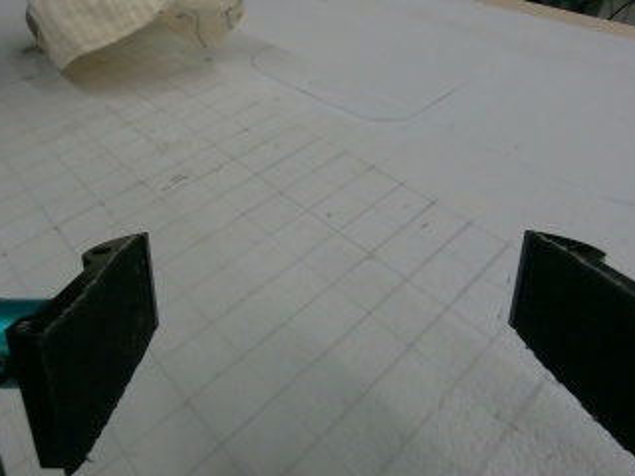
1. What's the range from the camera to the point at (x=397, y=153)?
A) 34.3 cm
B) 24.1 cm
B) 24.1 cm
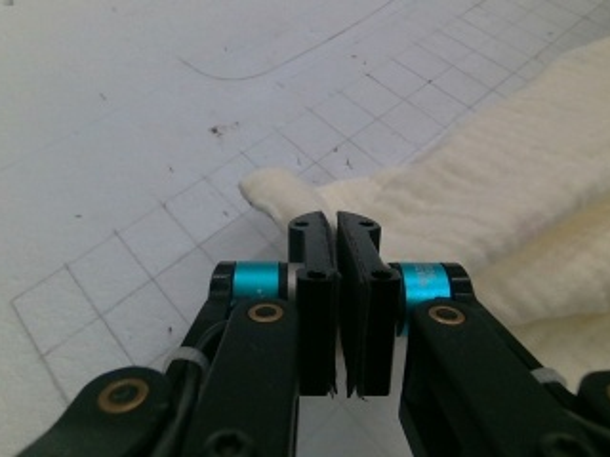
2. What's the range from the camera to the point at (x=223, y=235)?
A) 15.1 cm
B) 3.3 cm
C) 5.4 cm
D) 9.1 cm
A) 15.1 cm
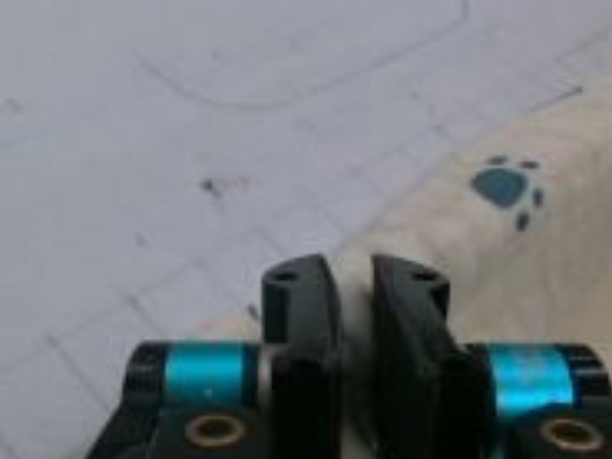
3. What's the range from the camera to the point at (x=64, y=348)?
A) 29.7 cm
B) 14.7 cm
B) 14.7 cm
